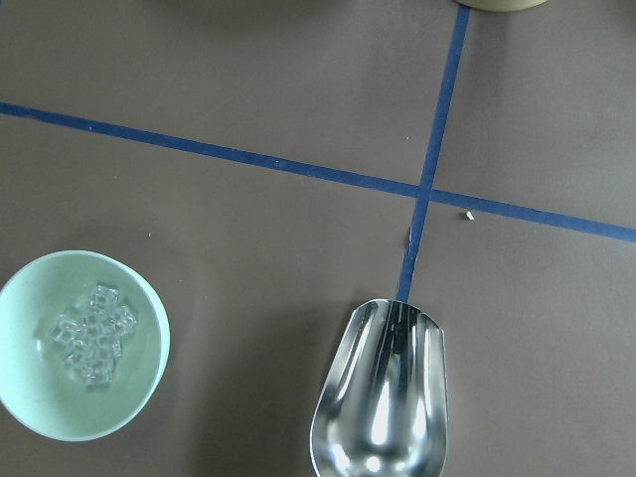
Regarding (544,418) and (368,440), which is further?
(544,418)

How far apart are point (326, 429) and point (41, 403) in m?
0.220

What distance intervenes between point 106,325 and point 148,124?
17.1 cm

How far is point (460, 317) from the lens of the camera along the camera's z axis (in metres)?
0.365

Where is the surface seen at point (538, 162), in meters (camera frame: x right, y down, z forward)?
(0.174, -0.059, 0.366)

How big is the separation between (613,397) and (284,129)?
1.097ft

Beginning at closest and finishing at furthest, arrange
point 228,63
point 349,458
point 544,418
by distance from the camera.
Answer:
point 349,458, point 544,418, point 228,63

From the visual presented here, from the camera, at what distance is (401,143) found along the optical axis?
1.230 ft

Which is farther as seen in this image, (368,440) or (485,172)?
(485,172)

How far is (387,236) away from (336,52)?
0.159m

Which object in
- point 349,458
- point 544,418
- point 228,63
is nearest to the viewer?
point 349,458

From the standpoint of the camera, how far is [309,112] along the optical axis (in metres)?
0.382

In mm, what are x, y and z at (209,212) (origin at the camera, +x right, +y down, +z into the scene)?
(-92, -21, 384)

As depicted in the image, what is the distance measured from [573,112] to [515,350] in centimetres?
19.5

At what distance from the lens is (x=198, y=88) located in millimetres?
390

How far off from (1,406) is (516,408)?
422 mm

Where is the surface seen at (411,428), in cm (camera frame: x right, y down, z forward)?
(6.7, 14.0, 33.4)

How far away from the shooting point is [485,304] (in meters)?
0.364

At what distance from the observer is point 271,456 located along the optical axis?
36.9 centimetres

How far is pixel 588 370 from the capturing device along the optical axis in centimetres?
35.5

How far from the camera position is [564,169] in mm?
364

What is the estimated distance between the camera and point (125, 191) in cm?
39.1

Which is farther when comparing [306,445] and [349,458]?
[306,445]
